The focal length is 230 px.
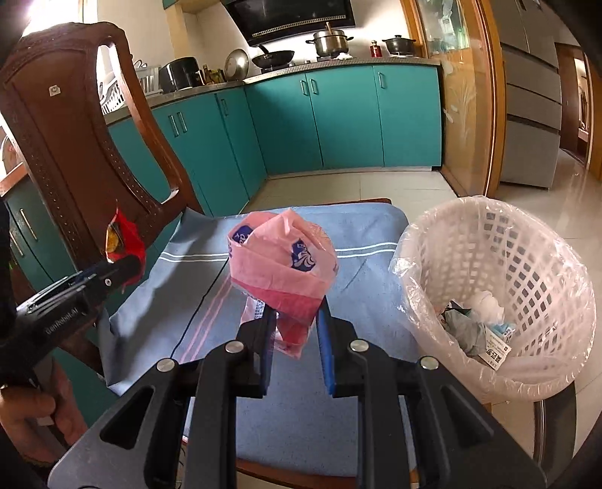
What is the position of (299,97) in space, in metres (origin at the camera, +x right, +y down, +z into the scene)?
(0.011, -0.915, 1.240)

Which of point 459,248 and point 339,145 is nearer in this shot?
point 459,248

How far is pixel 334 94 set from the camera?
1.188 metres

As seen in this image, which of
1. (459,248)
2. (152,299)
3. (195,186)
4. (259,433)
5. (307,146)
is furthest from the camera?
(307,146)

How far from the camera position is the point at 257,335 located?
8.6cm

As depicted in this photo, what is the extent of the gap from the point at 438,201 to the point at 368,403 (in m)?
1.320

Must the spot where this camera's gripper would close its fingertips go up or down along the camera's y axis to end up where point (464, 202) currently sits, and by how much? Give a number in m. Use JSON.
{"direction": "up", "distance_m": 0.094}

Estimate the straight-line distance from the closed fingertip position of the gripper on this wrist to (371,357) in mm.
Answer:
64

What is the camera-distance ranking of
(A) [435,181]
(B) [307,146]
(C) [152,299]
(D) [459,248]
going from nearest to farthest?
(D) [459,248] < (C) [152,299] < (A) [435,181] < (B) [307,146]

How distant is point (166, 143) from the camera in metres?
0.385

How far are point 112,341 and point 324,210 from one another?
0.393 metres

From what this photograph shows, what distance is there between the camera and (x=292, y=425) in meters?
0.150

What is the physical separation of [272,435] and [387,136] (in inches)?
60.63

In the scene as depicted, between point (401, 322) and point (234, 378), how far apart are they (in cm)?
18.6

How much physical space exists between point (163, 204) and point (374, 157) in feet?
4.488

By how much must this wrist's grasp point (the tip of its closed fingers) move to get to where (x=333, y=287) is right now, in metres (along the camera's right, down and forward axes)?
(0.040, 0.014, 0.134)

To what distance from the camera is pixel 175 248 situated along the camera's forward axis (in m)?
0.426

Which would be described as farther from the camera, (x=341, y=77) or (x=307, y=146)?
(x=307, y=146)

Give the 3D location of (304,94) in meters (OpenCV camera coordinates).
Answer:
(0.044, -0.927, 1.222)

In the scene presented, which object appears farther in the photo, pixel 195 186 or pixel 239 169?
pixel 239 169

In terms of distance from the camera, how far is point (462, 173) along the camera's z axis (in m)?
1.008

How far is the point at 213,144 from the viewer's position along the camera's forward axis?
1.018m

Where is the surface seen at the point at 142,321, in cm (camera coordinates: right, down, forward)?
(-23.9, 11.9, 28.3)

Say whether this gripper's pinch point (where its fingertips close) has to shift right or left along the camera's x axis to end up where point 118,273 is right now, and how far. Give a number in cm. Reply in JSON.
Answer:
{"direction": "left", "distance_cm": 13.1}

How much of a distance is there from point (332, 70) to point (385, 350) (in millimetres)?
1455

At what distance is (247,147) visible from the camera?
1343 mm

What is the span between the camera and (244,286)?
0.104 m
